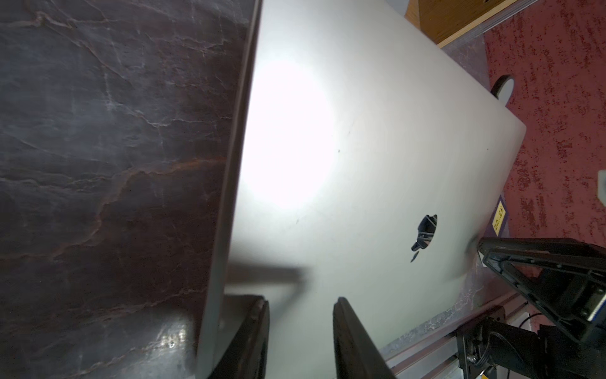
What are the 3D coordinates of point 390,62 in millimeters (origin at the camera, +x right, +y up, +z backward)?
(42, 55, -99)

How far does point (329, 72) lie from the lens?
8.3 centimetres

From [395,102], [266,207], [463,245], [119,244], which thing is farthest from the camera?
[463,245]

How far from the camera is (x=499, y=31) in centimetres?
65.6

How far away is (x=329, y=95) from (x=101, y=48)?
6.25 inches

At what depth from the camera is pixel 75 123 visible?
126mm

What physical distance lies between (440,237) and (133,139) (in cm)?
24.5

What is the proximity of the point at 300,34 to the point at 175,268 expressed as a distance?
150 mm

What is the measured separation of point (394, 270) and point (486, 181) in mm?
146

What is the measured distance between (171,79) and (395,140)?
16.2cm

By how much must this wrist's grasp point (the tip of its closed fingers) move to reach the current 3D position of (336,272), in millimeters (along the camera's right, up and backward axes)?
(19, 8, -18)

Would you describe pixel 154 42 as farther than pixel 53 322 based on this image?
Yes

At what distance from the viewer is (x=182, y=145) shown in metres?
0.156

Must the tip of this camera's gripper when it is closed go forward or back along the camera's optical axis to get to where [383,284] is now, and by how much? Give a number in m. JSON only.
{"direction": "forward", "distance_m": 0.051}

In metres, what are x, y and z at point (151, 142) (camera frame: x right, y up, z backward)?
(-0.103, 0.029, -0.146)

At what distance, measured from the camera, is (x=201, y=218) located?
0.157 m

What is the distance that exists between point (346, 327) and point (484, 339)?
0.424 m

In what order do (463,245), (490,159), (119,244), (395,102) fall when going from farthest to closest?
(463,245)
(490,159)
(119,244)
(395,102)

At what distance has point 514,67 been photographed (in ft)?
2.035

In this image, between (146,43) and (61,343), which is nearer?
(61,343)

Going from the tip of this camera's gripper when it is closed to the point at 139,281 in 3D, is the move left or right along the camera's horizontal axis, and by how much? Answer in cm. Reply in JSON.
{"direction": "left", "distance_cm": 10.2}

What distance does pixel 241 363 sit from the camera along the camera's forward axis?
0.061 m

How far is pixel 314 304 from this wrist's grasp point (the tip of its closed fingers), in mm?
17

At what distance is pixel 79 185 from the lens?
124mm

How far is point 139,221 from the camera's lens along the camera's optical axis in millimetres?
137

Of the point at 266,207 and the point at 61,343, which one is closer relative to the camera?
the point at 266,207

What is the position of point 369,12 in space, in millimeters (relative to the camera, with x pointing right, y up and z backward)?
(28, 66, -86)
